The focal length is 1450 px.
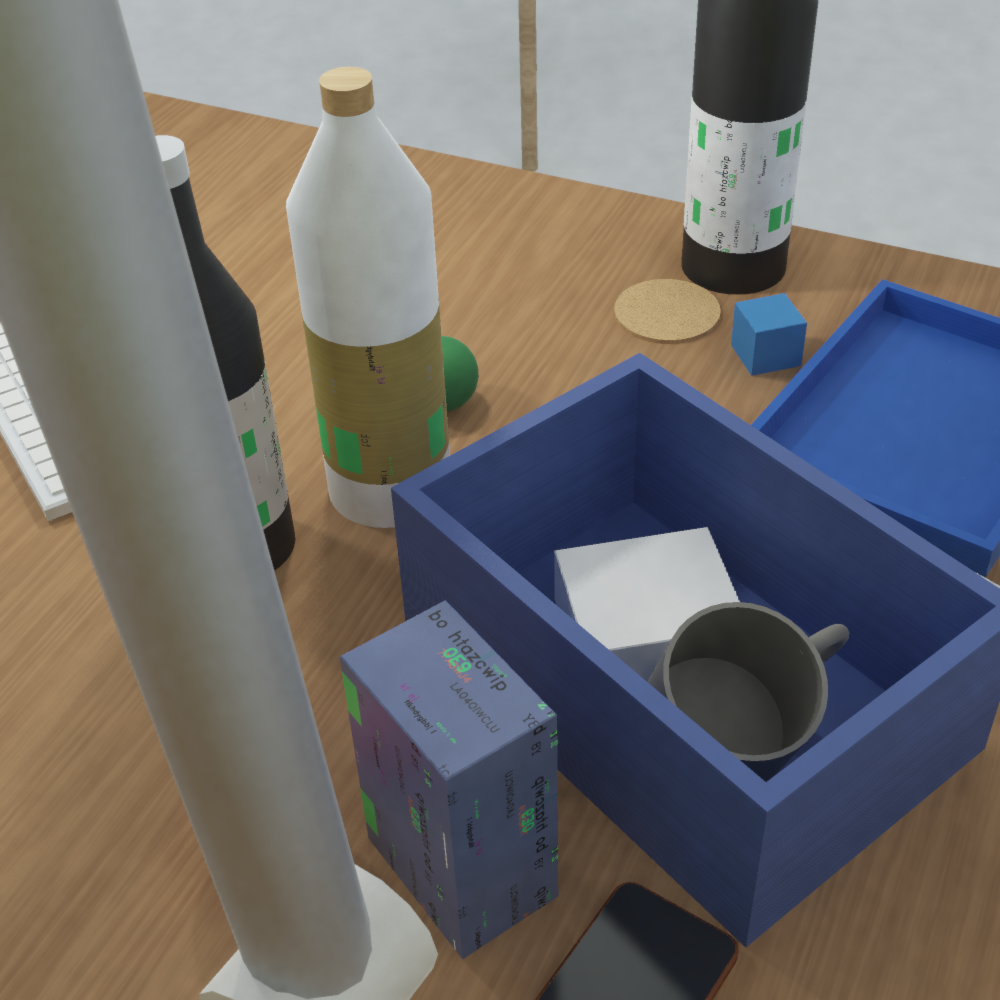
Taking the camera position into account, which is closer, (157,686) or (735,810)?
(157,686)

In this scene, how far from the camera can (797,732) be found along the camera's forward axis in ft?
2.594

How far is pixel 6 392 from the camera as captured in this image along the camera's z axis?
3.628ft

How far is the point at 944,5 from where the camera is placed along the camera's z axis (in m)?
3.033

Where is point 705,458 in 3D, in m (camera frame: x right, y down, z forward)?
(0.130, -0.026, 0.919)

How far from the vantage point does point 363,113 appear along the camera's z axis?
2.718ft

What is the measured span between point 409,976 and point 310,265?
0.446 metres

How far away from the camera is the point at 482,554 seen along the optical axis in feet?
2.661

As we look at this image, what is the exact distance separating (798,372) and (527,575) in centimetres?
27.4

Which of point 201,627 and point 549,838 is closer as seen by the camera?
point 201,627

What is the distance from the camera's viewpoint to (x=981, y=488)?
1011mm

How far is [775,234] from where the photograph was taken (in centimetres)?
116.8

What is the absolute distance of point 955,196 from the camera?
2478 millimetres

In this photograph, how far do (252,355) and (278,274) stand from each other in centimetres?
38.6

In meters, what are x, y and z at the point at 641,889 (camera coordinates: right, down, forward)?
(0.076, 0.209, 0.778)

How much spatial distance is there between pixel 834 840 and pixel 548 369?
48.3 centimetres

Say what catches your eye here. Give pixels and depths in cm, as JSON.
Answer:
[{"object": "bottle", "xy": [368, 303], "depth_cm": 87.8}, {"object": "box", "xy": [455, 774], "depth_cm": 65.8}]

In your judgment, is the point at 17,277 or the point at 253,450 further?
the point at 253,450
